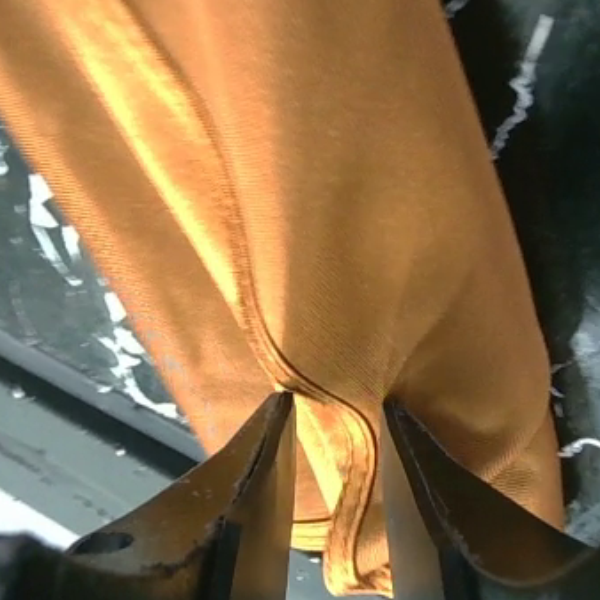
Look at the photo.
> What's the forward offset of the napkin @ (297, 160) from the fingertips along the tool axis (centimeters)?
About 0.9 centimeters.
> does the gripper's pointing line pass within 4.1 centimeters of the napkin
Nope.
